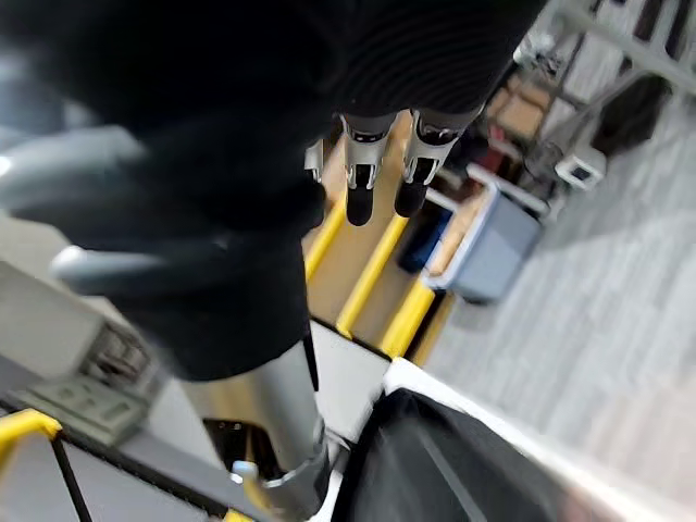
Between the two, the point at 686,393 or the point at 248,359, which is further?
the point at 686,393

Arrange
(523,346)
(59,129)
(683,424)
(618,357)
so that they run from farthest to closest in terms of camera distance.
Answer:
(523,346)
(618,357)
(683,424)
(59,129)

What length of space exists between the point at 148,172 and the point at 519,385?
54.79 inches

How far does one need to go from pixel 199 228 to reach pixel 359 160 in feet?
0.33

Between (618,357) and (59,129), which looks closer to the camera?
(59,129)

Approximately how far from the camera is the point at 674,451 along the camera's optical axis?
0.64m

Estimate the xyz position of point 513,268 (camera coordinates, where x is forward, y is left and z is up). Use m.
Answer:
(1.442, -0.765, 0.033)

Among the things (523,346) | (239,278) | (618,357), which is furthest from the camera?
(523,346)

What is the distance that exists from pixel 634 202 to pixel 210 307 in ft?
4.68

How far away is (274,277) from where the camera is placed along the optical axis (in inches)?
2.82

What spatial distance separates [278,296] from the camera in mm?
75

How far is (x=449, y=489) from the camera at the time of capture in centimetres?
17.1

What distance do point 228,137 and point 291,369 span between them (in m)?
0.07

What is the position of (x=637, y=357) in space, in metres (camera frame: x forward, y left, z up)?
(0.816, -0.749, -0.205)

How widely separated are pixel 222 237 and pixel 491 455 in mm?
195

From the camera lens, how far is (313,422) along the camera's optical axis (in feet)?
0.40

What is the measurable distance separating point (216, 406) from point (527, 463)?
0.573ft

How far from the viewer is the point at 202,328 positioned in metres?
0.07

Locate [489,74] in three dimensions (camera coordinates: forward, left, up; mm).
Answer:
(66, -30, 41)

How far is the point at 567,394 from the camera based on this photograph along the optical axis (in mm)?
973

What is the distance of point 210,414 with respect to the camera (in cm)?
9.2

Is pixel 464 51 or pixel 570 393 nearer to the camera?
pixel 464 51

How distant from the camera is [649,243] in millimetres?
937
